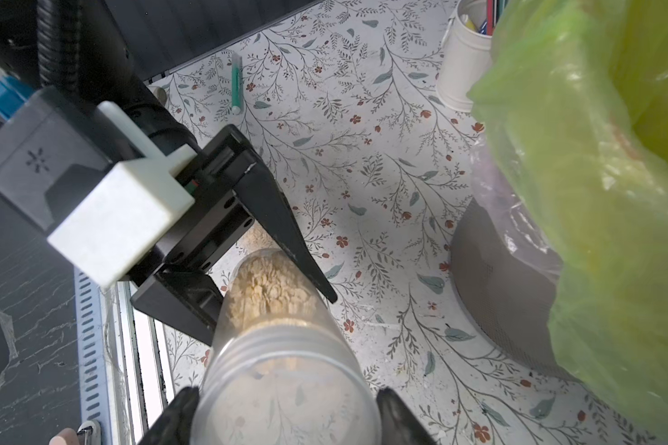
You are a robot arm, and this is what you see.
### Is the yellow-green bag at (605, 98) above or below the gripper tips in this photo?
In the photo, the yellow-green bag at (605, 98) is above the gripper tips.

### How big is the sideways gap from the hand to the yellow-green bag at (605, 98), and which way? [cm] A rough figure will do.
Roughly 12 centimeters to the right.

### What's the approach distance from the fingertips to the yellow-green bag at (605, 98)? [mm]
67 millimeters ahead.

